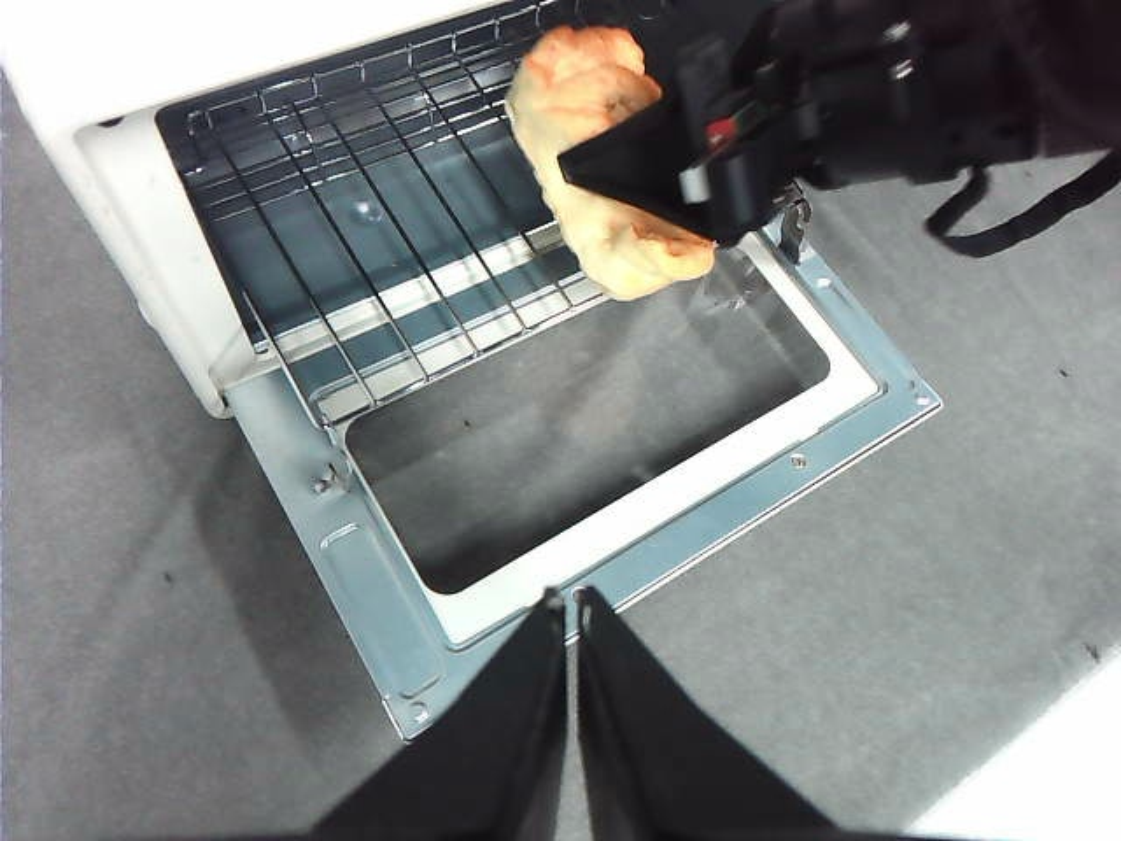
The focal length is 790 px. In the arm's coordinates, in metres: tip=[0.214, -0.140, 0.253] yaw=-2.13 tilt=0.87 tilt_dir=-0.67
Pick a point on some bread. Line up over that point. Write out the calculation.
Bread: at (587, 132)
Where the gripper would land: (508, 749)
Offset right in the picture ≈ 0.017 m
Offset up in the picture ≈ 0.211 m
Picture right, in the arm's axes = (cos(yaw), sin(yaw)) = (cos(-2.13), sin(-2.13)) = (-0.531, -0.848)
Picture up, in the arm's axes = (-sin(yaw), cos(yaw)) = (0.848, -0.531)
Move = offset right × picture right + offset up × picture up = 0.017 × (-0.531, -0.848) + 0.211 × (0.848, -0.531) = (0.170, -0.126) m
New position = tip + move = (0.214, -0.140) + (0.170, -0.126) = (0.384, -0.266) m
Distance to move = √(0.170² + (-0.126)²) = 0.212 m
Lined up already (within 0.02 m)? 0.212 ≥ 0.02, so no
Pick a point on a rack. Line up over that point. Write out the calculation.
Rack: at (370, 211)
Where the gripper would land: (508, 749)
Offset right in the picture ≈ -0.080 m
Offset up in the picture ≈ 0.246 m
Picture right, in the arm's axes = (cos(yaw), sin(yaw)) = (cos(-2.13), sin(-2.13)) = (-0.531, -0.848)
Picture up, in the arm's axes = (-sin(yaw), cos(yaw)) = (0.848, -0.531)
Move = offset right × picture right + offset up × picture up = -0.080 × (-0.531, -0.848) + 0.246 × (0.848, -0.531) = (0.251, -0.063) m
New position = tip + move = (0.214, -0.140) + (0.251, -0.063) = (0.465, -0.203) m
Distance to move = √(0.251² + (-0.063)²) = 0.259 m
Lined up already (within 0.02 m)? 0.259 ≥ 0.02, so no
